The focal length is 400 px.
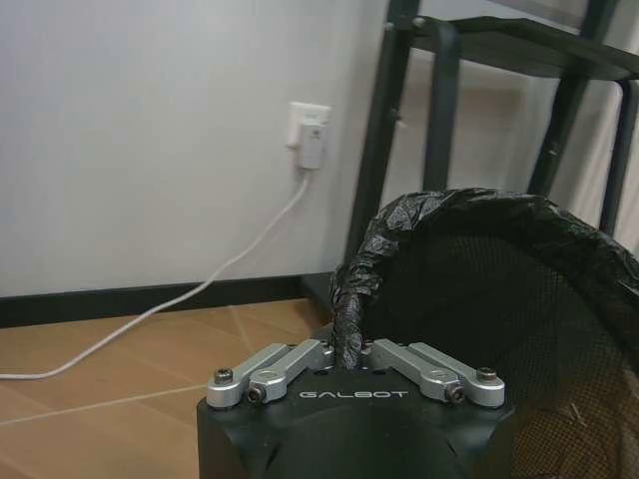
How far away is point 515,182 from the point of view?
110.4 cm

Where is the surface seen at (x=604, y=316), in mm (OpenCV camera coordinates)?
(175, 44, 241)

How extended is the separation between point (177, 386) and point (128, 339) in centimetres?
15.8

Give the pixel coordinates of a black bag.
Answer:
(439, 234)

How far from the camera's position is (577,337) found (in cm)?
24.9

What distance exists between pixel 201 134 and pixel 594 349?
664 millimetres

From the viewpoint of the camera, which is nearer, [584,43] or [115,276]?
[584,43]

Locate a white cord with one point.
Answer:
[189, 294]

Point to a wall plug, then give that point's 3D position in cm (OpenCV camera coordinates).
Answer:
[307, 139], at (-2.7, -20.7, 76.5)

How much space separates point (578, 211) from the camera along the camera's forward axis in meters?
1.021

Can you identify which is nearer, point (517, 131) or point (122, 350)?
point (122, 350)

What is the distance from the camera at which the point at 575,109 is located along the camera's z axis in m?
0.914

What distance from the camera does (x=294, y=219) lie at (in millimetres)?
857

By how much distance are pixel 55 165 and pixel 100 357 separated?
0.328 meters

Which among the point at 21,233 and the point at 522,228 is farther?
the point at 21,233

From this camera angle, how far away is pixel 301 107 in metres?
0.762

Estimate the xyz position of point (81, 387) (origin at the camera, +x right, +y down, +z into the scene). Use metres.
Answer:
(-0.366, 0.217, 0.595)

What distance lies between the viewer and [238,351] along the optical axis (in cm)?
72.7

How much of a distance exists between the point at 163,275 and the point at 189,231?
0.107 m

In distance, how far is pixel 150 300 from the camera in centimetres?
78.3
